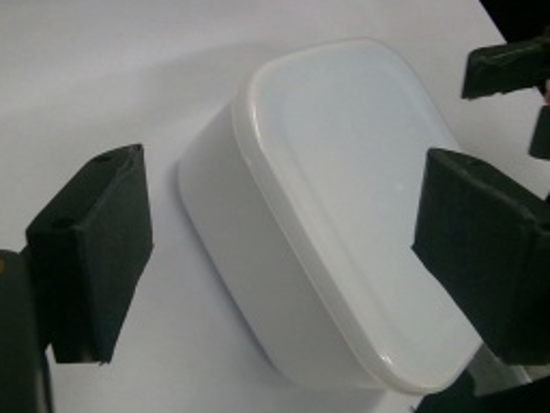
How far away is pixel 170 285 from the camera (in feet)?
0.579

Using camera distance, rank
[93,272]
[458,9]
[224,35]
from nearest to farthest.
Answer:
[93,272] < [224,35] < [458,9]

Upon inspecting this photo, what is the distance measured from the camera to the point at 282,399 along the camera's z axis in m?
0.189

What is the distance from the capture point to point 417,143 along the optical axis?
0.197 metres

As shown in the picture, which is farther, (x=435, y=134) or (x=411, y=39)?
(x=411, y=39)

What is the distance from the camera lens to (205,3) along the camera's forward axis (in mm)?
243

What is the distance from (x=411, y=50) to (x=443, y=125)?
17.9 centimetres

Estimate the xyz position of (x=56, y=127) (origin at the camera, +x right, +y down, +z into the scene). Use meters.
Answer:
(-0.082, -0.029, 0.170)

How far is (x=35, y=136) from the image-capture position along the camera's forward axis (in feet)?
0.536

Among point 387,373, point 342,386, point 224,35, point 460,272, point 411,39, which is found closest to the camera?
point 460,272

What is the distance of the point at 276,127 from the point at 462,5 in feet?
1.357

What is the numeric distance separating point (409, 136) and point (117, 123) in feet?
0.394

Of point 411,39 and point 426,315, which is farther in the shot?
point 411,39

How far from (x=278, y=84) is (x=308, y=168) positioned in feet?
0.098

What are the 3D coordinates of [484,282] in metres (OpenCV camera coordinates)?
(0.039, 0.014, 0.088)

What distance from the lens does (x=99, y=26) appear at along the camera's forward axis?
197 millimetres

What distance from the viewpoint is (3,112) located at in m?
0.159

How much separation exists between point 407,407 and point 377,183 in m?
0.124

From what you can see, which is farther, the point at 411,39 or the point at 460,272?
the point at 411,39

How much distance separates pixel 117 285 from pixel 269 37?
8.44 inches

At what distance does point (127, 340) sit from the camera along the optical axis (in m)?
0.159

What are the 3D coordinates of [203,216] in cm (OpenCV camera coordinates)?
(-2.8, 0.4, 17.7)

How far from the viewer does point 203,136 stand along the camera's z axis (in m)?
0.167
